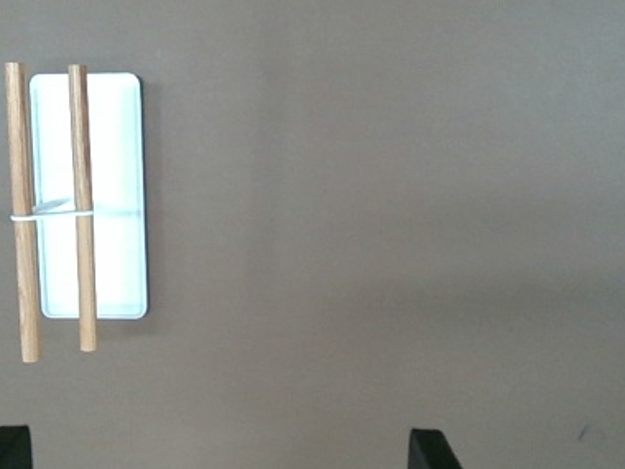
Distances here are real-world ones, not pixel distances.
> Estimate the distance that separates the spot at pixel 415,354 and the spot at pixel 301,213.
18.5 cm
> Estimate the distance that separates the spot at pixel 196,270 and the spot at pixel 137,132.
14.8 cm
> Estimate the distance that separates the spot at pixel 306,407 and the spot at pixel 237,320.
11.6 cm
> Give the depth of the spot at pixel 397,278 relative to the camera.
64.5 cm
